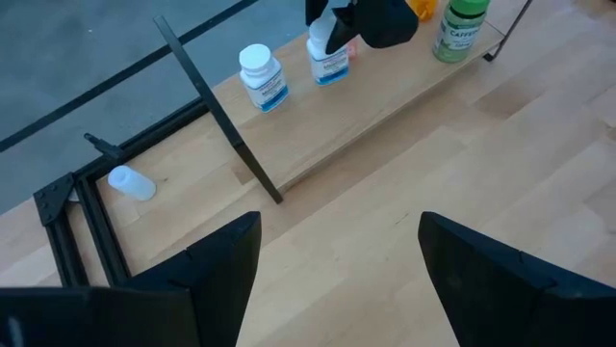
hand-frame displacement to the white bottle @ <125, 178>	Left by 10.2 inches, down by 3.5 inches, forward by 11.5 inches
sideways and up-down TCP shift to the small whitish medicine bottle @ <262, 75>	Left by 2.8 inches, up by 1.6 inches
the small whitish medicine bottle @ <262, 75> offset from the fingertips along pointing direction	11.9 inches
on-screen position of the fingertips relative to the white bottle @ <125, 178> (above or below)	Below
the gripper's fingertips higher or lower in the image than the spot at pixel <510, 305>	Higher
